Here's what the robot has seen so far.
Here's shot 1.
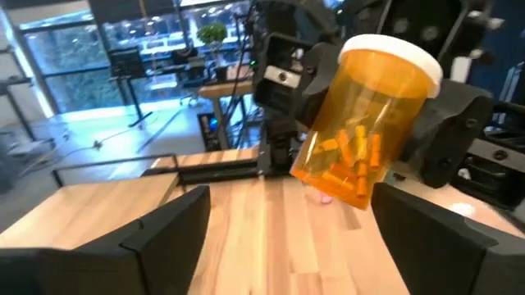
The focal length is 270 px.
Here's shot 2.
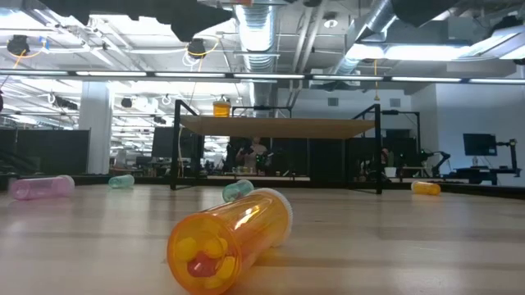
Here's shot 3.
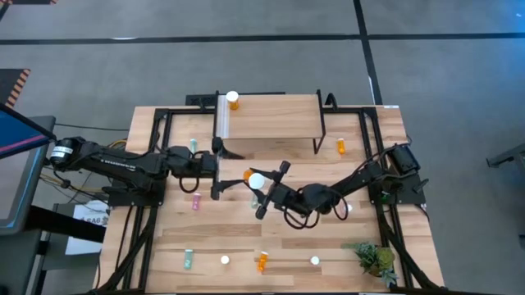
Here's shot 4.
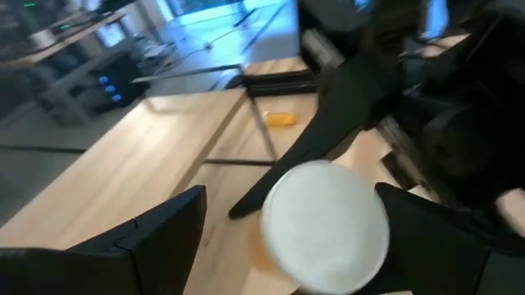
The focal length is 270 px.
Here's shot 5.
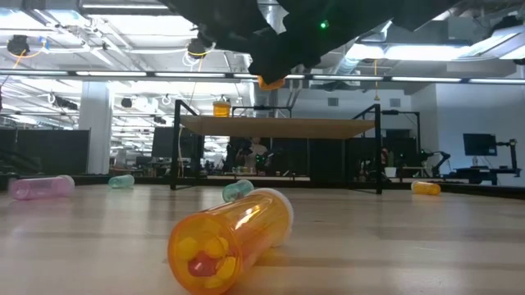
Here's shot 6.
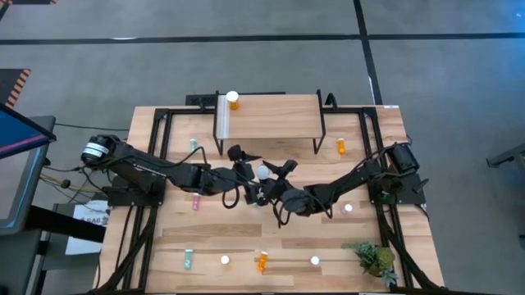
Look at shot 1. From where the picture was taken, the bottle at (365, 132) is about 0.11 m away.
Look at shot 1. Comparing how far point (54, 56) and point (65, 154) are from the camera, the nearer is point (65, 154).
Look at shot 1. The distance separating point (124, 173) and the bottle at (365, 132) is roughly 2.95 m.
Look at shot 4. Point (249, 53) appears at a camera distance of 3.17 m.
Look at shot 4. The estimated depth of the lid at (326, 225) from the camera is 0.09 m.
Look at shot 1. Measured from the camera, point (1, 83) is 3.29 m away.
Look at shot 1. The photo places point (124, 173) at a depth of 2.66 m.
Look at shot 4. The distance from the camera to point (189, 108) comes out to 0.36 m.
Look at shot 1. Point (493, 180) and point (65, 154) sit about 4.22 m from each other.
